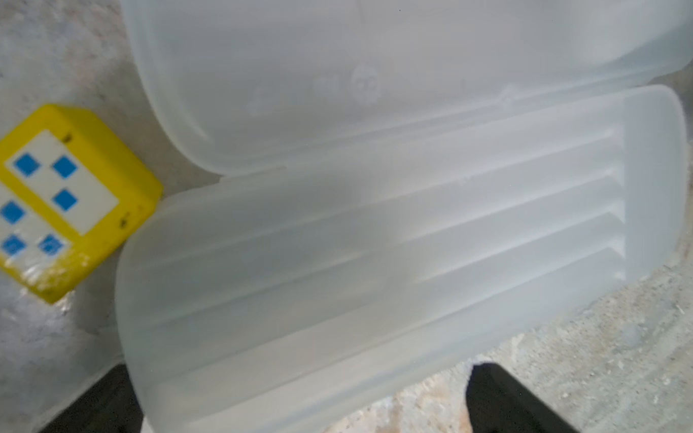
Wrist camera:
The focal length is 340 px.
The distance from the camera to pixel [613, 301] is 20 cm.
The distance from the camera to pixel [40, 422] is 10 cm.
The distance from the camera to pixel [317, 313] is 12 cm.
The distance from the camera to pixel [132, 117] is 9 cm.
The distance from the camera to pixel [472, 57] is 12 cm.
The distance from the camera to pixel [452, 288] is 15 cm.
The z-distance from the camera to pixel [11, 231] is 6 cm.
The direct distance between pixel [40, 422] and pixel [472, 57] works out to 18 cm.
